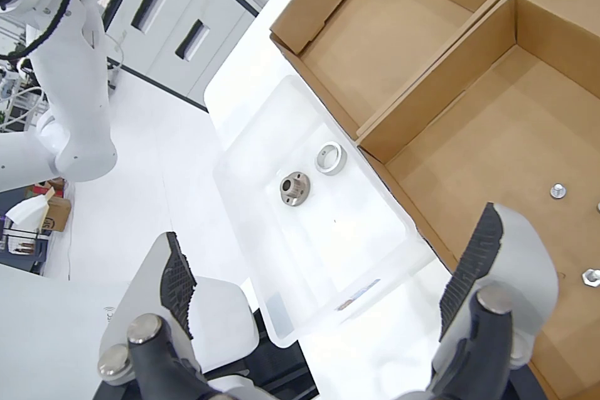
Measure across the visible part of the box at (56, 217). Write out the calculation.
Actual span ≈ 40.7 cm
Edges: (53, 230), (61, 198)
Span in the image = √((61 - 53)² + (230 - 198)²) = 33 px
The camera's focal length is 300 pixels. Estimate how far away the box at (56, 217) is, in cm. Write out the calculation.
Depth = focal length × actual span / span in the image = 300 × 40.7 / 33 = 370.0 cm
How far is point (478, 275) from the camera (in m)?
0.08
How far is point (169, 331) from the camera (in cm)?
8.1
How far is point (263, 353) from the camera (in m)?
0.56
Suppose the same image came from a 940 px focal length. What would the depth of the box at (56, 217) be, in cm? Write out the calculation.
Depth = focal length × actual span / span in the image = 940 × 40.7 / 33 = 1159.3 cm
